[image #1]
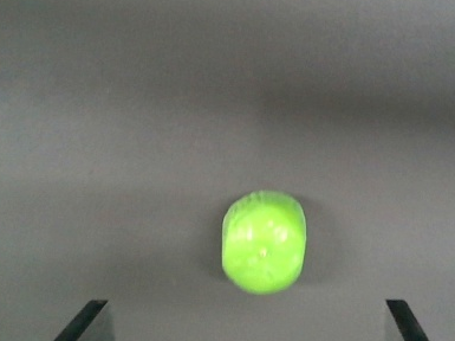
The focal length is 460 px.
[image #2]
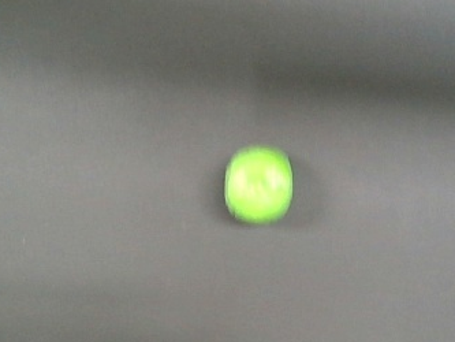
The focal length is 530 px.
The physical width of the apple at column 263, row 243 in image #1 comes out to 6 centimetres.
